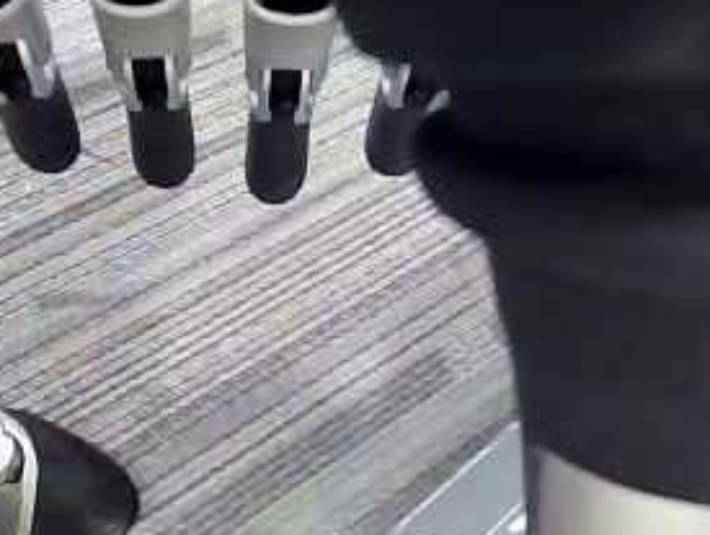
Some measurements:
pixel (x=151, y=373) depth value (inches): 19.0
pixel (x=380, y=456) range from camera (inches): 20.9
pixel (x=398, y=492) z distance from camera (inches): 20.9
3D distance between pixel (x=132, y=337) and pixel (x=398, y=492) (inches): 8.2
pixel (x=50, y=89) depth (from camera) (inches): 6.0
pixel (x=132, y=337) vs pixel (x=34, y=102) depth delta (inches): 13.0
